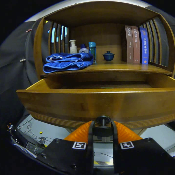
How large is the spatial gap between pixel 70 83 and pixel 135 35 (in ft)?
1.545

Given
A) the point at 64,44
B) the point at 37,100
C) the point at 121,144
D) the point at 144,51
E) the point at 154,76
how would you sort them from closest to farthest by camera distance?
the point at 121,144 → the point at 37,100 → the point at 154,76 → the point at 144,51 → the point at 64,44

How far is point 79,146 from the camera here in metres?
0.058

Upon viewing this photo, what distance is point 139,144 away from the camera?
4.5 centimetres

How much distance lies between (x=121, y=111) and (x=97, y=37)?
570 millimetres

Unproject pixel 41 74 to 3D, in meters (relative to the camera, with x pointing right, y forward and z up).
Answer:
(-0.200, 0.297, 0.065)

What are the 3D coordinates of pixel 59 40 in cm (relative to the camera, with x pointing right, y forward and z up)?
(-18.9, 37.8, 31.9)

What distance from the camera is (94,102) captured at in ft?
0.422

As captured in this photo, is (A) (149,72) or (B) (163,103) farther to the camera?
(A) (149,72)

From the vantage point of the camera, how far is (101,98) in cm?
12.3

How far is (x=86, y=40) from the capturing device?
1.598 feet

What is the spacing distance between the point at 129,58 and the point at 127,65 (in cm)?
11.3

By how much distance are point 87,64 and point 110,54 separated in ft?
0.639

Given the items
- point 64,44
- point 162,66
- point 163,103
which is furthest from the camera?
point 64,44

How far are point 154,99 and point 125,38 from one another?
408 mm

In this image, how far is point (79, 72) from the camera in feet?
0.822

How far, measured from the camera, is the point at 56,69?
0.908ft

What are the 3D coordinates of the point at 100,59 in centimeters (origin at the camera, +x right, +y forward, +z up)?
(8.8, 54.3, 23.4)

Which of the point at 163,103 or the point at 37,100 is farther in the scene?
the point at 37,100

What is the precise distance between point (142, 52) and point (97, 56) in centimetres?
31.7

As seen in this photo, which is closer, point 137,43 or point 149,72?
point 149,72

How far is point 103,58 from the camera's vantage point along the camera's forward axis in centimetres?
53.4

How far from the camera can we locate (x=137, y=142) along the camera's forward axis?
0.049m
